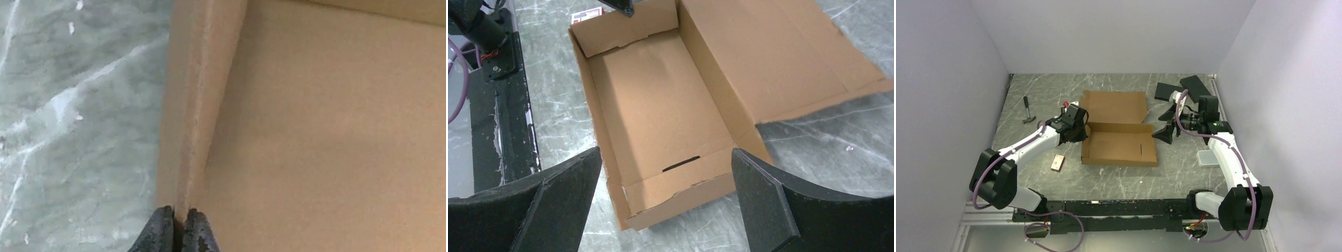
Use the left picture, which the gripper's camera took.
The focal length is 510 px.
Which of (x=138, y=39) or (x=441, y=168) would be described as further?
(x=441, y=168)

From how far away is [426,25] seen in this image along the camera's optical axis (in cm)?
22.3

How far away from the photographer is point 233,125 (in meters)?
0.205

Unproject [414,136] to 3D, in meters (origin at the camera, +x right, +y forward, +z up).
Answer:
(0.086, 0.231, -0.005)

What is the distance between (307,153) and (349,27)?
5.4cm

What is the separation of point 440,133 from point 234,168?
10.0cm

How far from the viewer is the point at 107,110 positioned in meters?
0.206

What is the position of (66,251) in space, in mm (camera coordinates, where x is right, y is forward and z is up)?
(-69, 216, -55)

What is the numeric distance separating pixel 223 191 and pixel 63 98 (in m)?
0.074

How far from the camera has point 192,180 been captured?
0.461 feet

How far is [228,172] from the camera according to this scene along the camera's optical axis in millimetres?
207

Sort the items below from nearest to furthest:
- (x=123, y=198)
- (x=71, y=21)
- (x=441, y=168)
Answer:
1. (x=71, y=21)
2. (x=123, y=198)
3. (x=441, y=168)

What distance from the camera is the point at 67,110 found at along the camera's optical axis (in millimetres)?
203

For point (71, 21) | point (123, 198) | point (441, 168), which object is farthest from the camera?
point (441, 168)

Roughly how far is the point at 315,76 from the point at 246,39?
3.4cm

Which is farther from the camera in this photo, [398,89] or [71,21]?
[398,89]

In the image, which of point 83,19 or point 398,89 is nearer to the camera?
point 83,19

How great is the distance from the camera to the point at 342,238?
0.748 feet

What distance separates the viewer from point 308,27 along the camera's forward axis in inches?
8.17

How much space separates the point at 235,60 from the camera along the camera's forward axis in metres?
0.201

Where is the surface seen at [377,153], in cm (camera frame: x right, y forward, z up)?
(6.8, 22.6, -1.3)

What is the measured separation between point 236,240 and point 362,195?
0.062 m

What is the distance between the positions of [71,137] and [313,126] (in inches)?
3.97
